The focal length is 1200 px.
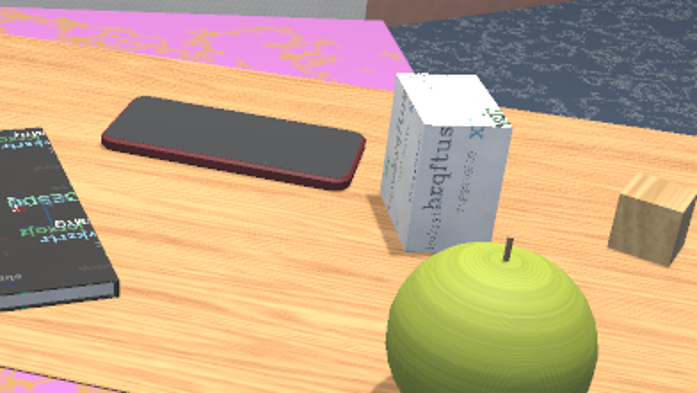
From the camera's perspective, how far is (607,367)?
1.810ft

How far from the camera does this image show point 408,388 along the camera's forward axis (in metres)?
0.471

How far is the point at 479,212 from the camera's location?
617 millimetres

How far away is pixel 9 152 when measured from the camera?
649 millimetres

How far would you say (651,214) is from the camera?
24.98 inches

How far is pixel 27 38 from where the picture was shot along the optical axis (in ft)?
2.733

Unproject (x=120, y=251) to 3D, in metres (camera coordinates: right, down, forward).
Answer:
(-0.113, 0.028, 0.587)

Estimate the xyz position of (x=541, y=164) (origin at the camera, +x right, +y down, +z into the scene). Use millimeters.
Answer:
(114, -19, 737)

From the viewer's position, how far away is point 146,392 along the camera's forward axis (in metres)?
0.491

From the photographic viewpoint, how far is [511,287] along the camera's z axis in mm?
458

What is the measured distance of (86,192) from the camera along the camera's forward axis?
0.638m
